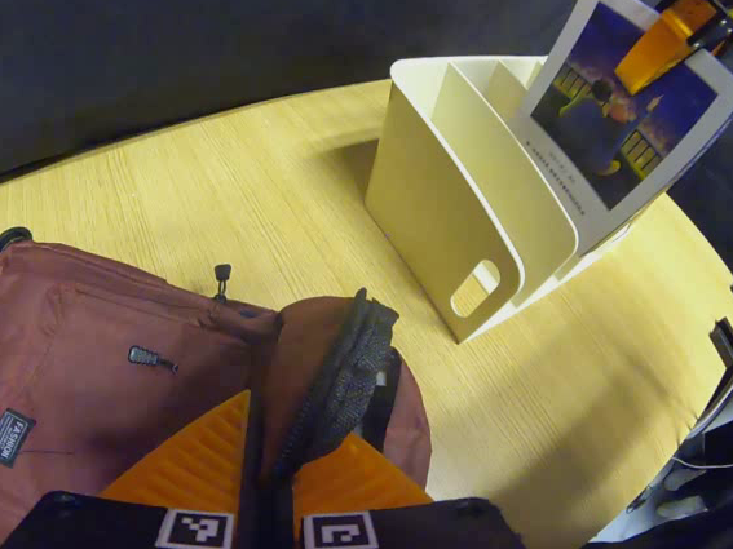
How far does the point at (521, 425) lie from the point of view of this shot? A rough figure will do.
0.39 m
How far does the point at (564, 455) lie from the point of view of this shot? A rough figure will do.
0.38 m
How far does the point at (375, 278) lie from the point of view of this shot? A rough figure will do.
0.44 m
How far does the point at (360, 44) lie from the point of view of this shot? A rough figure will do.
0.47 m
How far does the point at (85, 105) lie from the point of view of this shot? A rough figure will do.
0.34 m
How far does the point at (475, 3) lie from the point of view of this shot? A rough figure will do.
0.46 m
